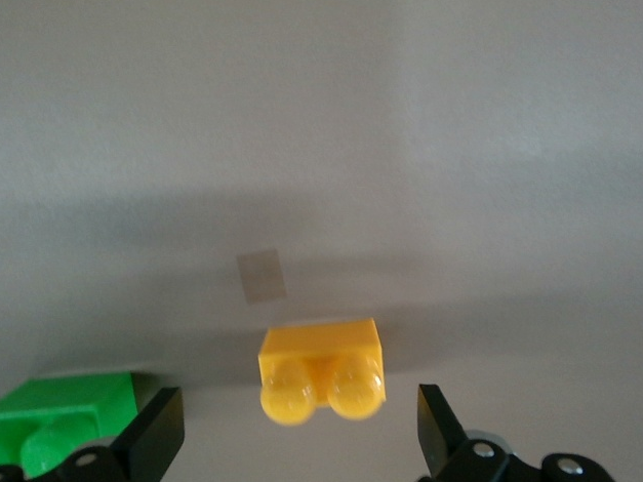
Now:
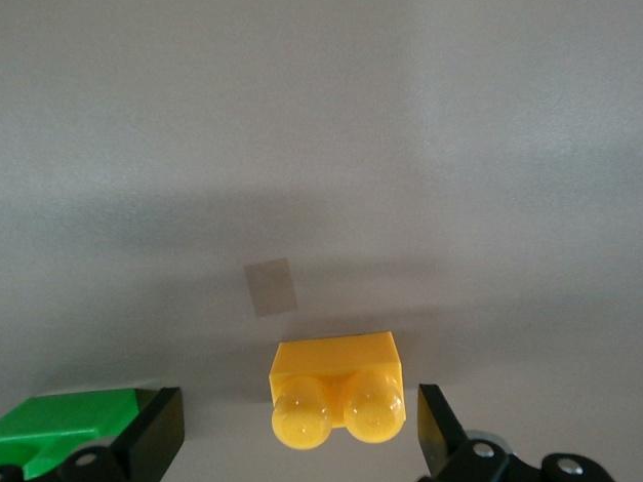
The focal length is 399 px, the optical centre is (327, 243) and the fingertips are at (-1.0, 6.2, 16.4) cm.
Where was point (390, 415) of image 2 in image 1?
[370, 394]
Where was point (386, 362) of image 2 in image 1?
[367, 345]
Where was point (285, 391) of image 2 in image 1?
[273, 371]
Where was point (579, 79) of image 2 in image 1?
[549, 86]
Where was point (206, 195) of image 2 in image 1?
[201, 188]
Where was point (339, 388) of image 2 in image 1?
[323, 369]
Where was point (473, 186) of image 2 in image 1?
[451, 184]
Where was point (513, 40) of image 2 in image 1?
[488, 49]
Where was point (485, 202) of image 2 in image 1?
[462, 199]
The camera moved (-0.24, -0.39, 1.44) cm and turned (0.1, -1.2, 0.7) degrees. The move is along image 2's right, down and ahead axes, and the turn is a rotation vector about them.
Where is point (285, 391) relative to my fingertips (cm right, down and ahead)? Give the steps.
Match in image 1: (273, 371)
Lens distortion: small
Corrected for the turn = (273, 371) rotated by (-0.1, 1.2, -0.7) degrees = (283, 372)
Disparity in y = 372 - 391 = -19 px
Pixels from centre = 372 - 243 = 129 px
Depth = (focal length · move down - pixels from centre · move ahead) / disparity = (399 · (-0.39) - 129 · 1.44) / (-19) = (-155.61 - 185.76) / (-19) = -341.37 / (-19) = 18.0 cm
Right of the camera = (x - centre x) · depth / focal length = (285 - 327) · 18.0 / 399 = -1.9 cm
Down from the camera = (y - centre y) · depth / focal length = (391 - 243) · 18.0 / 399 = 6.7 cm
From the fingertips = (right, down, depth) - fingertips = (-1.9, 6.7, 18.0) - (-1.0, 6.2, 16.4) = (-0.9, 0.5, 1.6) cm
Between the fingers? no
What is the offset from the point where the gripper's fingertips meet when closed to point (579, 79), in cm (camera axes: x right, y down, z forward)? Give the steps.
Match in image 1: (549, 86)
Lens distortion: small
Corrected for the turn = (549, 86) rotated by (-0.1, 1.2, -0.7) degrees = (558, 82)
Disparity in x = 558 - 579 = -21 px
Pixels from centre = 558 - 327 = 231 px
Depth = (focal length · move right - pixels from centre · move ahead) / disparity = (399 · (-0.24) - 231 · 1.44) / (-21) = (-95.76 - 332.64) / (-21) = -428.4 / (-21) = 20.4 cm
Right of the camera ≈ 13.1 cm
Down from the camera ≈ -8.5 cm
From the fingertips = (right, down, depth) - fingertips = (13.1, -8.5, 20.4) - (-1.0, 6.2, 16.4) = (14.1, -14.7, 4.0) cm
Between the fingers? no
